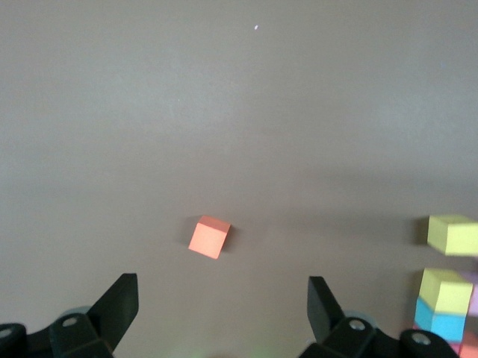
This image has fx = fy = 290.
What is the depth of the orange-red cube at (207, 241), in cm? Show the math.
Real span ≈ 7.8 cm
Opposite edges: (202, 254), (216, 218)
Apparent span = sqrt((216 - 202)^2 + (254 - 218)^2) = 39 px
Depth = focal length * real span / apparent span = 290 * 7.8 / 39 = 58.0 cm
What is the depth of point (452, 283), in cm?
55.8
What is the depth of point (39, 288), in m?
0.699
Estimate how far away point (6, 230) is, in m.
0.678
